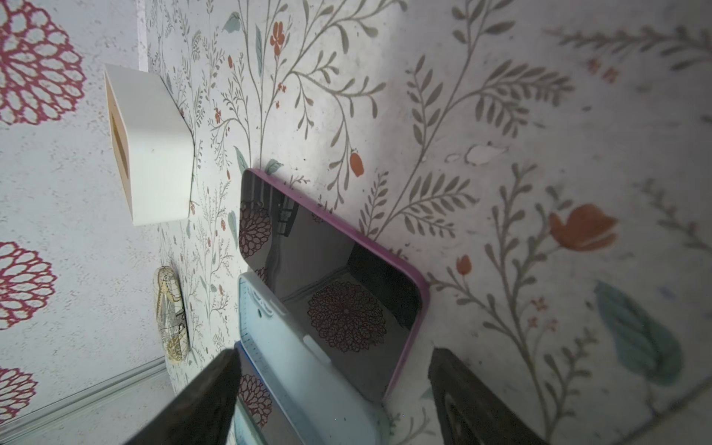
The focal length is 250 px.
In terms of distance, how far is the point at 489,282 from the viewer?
0.083 m

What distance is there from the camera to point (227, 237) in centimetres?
24.8

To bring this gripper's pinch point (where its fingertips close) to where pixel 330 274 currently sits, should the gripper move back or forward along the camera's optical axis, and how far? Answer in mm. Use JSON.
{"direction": "forward", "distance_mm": 45}

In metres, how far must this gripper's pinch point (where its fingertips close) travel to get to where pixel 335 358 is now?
0.054

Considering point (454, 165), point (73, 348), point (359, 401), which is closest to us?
point (454, 165)

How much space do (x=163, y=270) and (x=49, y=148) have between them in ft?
0.864

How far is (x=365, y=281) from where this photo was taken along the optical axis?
120 mm

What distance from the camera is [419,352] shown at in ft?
0.346

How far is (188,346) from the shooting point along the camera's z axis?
0.443 metres

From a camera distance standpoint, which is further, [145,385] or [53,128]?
[145,385]

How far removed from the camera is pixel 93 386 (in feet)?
2.177

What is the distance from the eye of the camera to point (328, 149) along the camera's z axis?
0.427 ft

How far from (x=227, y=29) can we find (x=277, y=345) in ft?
0.758

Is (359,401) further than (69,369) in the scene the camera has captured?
No

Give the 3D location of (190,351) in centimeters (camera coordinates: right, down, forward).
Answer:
(-25.9, 22.0, 44.8)

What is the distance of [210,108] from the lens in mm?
236

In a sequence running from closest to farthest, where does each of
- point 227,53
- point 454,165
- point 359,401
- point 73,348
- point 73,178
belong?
point 454,165
point 359,401
point 227,53
point 73,178
point 73,348

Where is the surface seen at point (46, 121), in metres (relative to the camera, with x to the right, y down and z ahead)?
(-0.457, -0.149, 0.395)

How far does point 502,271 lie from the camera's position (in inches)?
3.14

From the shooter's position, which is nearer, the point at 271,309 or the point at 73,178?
the point at 271,309

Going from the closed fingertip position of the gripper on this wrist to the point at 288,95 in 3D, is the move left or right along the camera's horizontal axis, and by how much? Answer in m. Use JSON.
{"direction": "left", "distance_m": 0.027}

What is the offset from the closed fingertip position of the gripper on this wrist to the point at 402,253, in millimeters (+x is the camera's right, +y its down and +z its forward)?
(30, -38, 12)

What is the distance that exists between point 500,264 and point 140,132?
0.314 metres

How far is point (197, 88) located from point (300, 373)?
0.878ft

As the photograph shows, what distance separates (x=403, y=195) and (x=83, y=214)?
25.08 inches

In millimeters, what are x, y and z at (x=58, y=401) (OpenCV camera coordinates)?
(-688, 425, 620)
